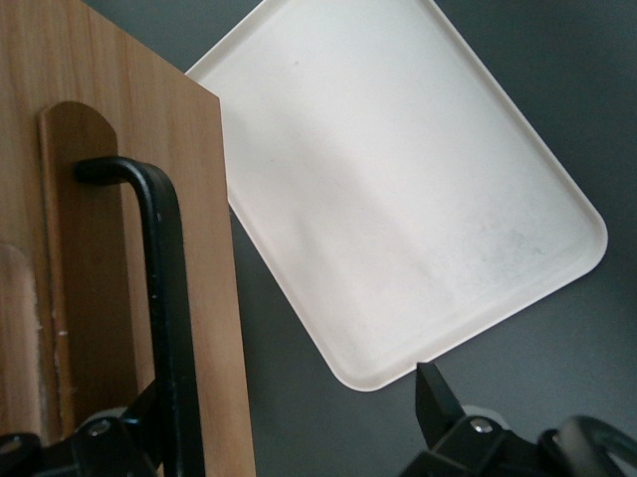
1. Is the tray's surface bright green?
No, it's white.
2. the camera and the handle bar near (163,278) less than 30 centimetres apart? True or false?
True.
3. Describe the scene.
A pale, shallow item with rounded corners lies empty on a dark grey surface. At the left is a wooden panel with a black handle in front of a recessed slot. Black gripper parts show along the bottom edge.
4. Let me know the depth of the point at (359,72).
It's about 37.0 centimetres away.
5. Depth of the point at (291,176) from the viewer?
The camera is 39.3 centimetres from the point at (291,176).
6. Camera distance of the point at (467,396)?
The point at (467,396) sits about 35.1 centimetres away.
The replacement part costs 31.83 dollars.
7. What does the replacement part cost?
The replacement part costs 31.83 dollars.
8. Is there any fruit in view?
No, there is no fruit in view.
